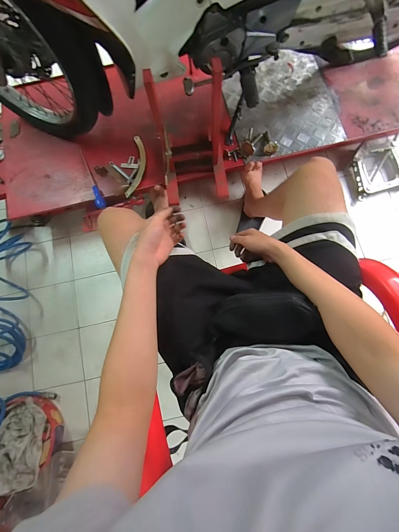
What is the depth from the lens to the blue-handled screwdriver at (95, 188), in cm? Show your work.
Edge pixels: (80, 150), (106, 207)
Physical size across the view ≈ 23.1 cm
Apparent size = √((106 − 80)² + (207 − 150)²) = 63 px
Focal length ≈ 250 px
Distance = focal length × physical size / apparent size = 250 × 23.1 / 63 = 91.7 cm
